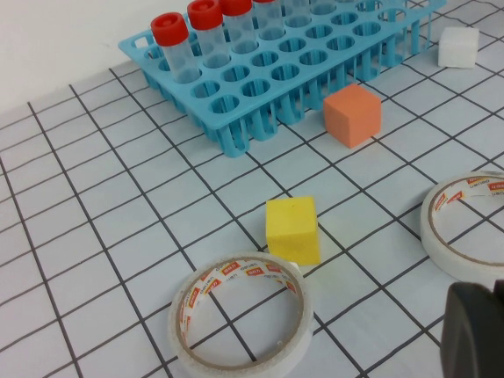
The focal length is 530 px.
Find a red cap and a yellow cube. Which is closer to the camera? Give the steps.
Red cap: at (204, 11), depth ≈ 45.7 cm
Yellow cube: at (291, 223), depth ≈ 36.0 cm
Depths: 36.0 < 45.7
Closer to the camera: yellow cube
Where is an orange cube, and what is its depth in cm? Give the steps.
Pixel: (352, 109)
Endpoints: (326, 130), (379, 98)
Apparent span = √((379 − 326)² + (130 − 98)²) = 62 px
Real span ≈ 5.5 cm
Depth = focal length × real span ÷ apparent span = 530 × 5.5 ÷ 62 = 47.0 cm
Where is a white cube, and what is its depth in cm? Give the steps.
Pixel: (459, 40)
Endpoints: (458, 27), (458, 67)
Apparent span = 67 − 27 = 40 px
Real span ≈ 3.8 cm
Depth = focal length × real span ÷ apparent span = 530 × 3.8 ÷ 40 = 50.4 cm
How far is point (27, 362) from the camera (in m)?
0.35
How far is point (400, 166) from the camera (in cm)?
43.8
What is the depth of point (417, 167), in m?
0.43
